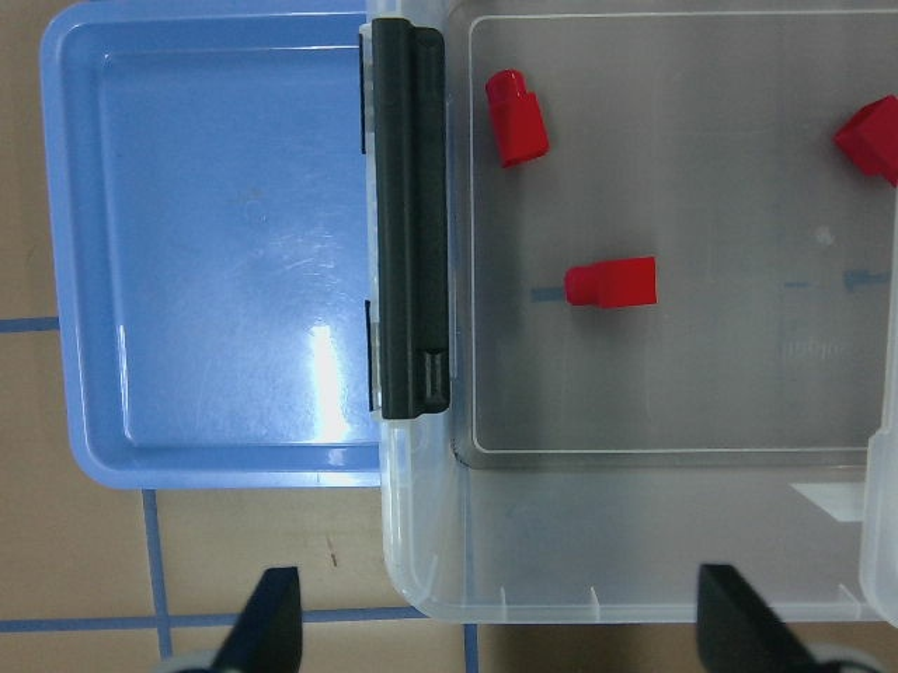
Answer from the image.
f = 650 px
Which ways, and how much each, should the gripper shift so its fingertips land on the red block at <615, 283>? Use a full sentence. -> Expressed in the hand's own frame, the displacement to the red block at <615, 283> is 9.5 cm to the right, 6.5 cm up and 27.5 cm forward.
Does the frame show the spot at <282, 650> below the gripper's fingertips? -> Yes.
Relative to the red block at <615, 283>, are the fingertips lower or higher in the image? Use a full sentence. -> In the image, the fingertips appear lower than the red block at <615, 283>.
